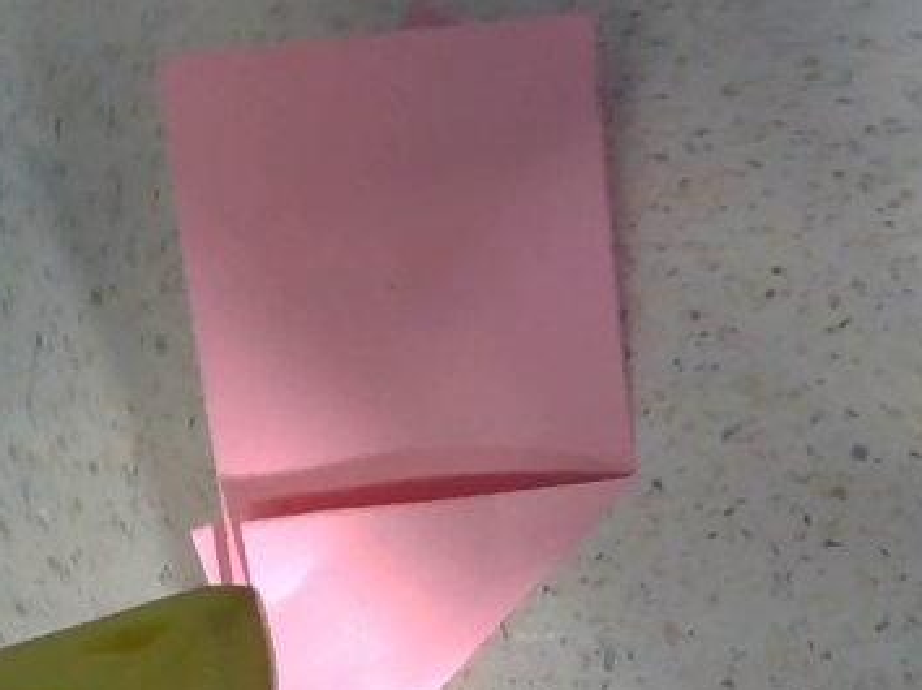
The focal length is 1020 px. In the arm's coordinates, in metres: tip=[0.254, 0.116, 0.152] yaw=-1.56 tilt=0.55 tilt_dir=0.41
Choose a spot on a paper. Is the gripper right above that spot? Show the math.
Paper: pixel (394, 201)
Going straight down, the gripper lands at: (762, 434)
Gap right in the image ≈ -0.078 m
Gap up in the image ≈ 0.054 m
Image right, in the arm's axes = (cos(yaw), sin(yaw)) = (cos(-1.56), sin(-1.56)) = (0.011, -1.000)
Image up, in the arm's axes = (-sin(yaw), cos(yaw)) = (1.000, 0.011)
Move = gap right * image right + gap up * image up = -0.078 * (0.011, -1.000) + 0.054 * (1.000, 0.011) = (0.053, 0.079) m
Goal = tip + move = (0.254, 0.116) + (0.053, 0.079) = (0.307, 0.195) m
Length of the move = sqrt(0.053^2 + 0.079^2) = 0.095 m
Lined up (within 0.02 m)? 0.095 >= 0.02, so no
